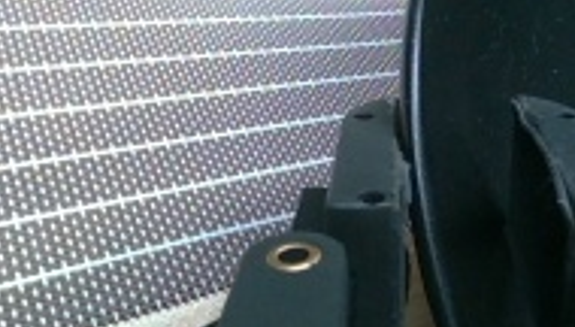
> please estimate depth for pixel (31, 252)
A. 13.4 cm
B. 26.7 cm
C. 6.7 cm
A. 13.4 cm
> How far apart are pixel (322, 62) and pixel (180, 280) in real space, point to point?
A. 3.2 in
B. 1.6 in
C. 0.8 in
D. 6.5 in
A. 3.2 in
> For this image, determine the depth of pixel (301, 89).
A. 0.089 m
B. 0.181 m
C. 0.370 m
B. 0.181 m
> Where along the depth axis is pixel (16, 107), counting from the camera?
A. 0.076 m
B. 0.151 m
B. 0.151 m
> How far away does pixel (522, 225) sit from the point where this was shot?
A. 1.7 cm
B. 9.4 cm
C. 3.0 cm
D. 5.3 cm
B. 9.4 cm
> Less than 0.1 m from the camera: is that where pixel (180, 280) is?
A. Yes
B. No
B. No
